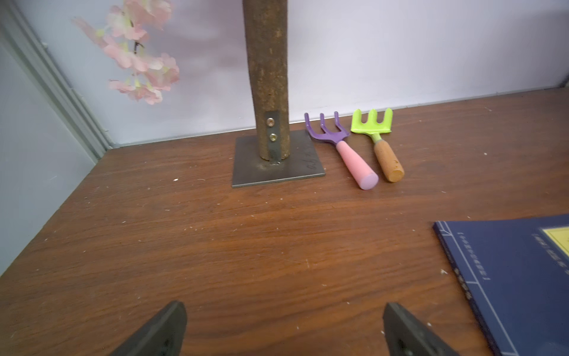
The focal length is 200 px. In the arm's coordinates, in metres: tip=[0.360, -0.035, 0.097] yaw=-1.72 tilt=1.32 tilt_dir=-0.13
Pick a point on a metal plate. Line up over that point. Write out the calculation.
Metal plate: pixel (255, 171)
Going straight down, the gripper lands at: (293, 354)
Offset right in the image ≈ -0.052 m
Offset up in the image ≈ 0.220 m
Image right, in the arm's axes = (cos(yaw), sin(yaw)) = (cos(-1.72), sin(-1.72)) = (-0.149, -0.989)
Image up, in the arm's axes = (-sin(yaw), cos(yaw)) = (0.989, -0.149)
Move = offset right * image right + offset up * image up = -0.052 * (-0.149, -0.989) + 0.220 * (0.989, -0.149) = (0.225, 0.019) m
New position = tip + move = (0.360, -0.035) + (0.225, 0.019) = (0.585, -0.016) m
Length of the move = sqrt(0.225^2 + 0.019^2) = 0.226 m
Lined up to begin with (within 0.02 m)? 0.226 >= 0.02, so no
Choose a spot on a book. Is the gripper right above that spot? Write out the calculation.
Book: pixel (508, 257)
Going straight down, the gripper lands at: (293, 354)
Offset right in the image ≈ 0.215 m
Offset up in the image ≈ 0.068 m
Image right, in the arm's axes = (cos(yaw), sin(yaw)) = (cos(-1.72), sin(-1.72)) = (-0.149, -0.989)
Image up, in the arm's axes = (-sin(yaw), cos(yaw)) = (0.989, -0.149)
Move = offset right * image right + offset up * image up = 0.215 * (-0.149, -0.989) + 0.068 * (0.989, -0.149) = (0.035, -0.223) m
New position = tip + move = (0.360, -0.035) + (0.035, -0.223) = (0.395, -0.258) m
Length of the move = sqrt(0.035^2 + (-0.223)^2) = 0.226 m
Lined up (within 0.02 m)? 0.226 >= 0.02, so no
